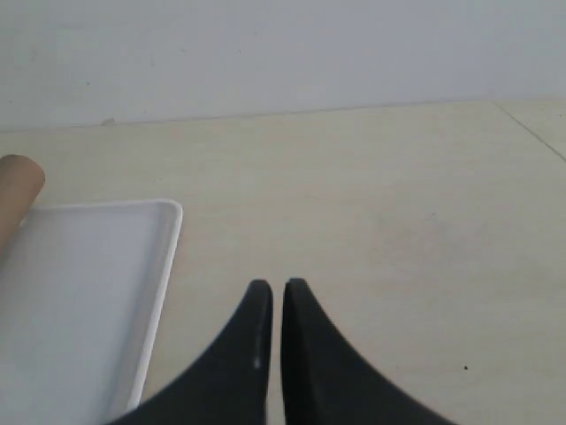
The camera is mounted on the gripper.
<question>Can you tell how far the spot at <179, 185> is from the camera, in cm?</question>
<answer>I'd estimate 52.0 cm.</answer>
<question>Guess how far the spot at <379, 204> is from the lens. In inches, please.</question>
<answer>Approximately 18.3 in.</answer>
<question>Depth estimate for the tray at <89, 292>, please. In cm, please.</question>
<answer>Somewhere near 37.4 cm.</answer>
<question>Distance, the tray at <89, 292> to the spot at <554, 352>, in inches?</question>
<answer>About 14.1 in.</answer>
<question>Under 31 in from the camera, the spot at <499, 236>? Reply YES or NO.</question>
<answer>YES.</answer>
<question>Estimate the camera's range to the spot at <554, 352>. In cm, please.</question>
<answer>Depth: 30.1 cm.</answer>
